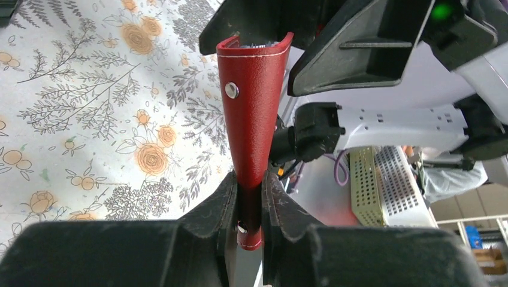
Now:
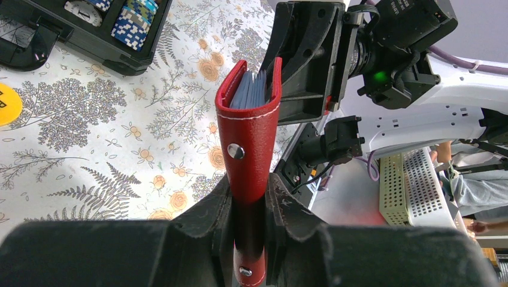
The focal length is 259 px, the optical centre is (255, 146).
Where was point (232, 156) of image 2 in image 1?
moved
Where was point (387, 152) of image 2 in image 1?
[358, 147]
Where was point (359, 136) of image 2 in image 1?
[339, 125]
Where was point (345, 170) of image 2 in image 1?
[315, 167]
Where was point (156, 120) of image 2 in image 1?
[41, 104]
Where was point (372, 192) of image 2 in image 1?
[343, 190]
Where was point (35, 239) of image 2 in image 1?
on the gripper
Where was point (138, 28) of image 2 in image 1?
out of view
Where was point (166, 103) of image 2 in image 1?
[61, 79]
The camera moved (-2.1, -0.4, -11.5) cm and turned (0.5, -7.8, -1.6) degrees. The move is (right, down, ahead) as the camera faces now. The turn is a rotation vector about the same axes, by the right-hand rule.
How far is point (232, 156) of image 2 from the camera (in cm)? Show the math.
In image 1: it moved, so can't triangulate
Depth by eye ≈ 9.5 cm
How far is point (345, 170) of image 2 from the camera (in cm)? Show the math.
In image 1: (315, 167)
Lens distortion: small
Without the rotation = (315, 167) rotated by (-0.5, 7.8, 1.6) degrees = (353, 172)
Disparity in x = 353 - 345 = 8 px, too small to triangulate
Depth by eye ≈ 75.1 cm
